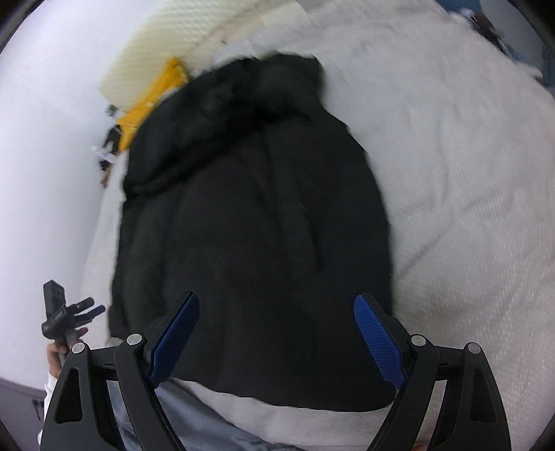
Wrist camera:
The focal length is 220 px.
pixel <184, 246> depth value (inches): 10.6
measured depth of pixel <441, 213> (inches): 6.7
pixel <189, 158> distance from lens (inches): 12.8
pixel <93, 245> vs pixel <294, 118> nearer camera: pixel <294, 118>
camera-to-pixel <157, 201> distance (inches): 15.4
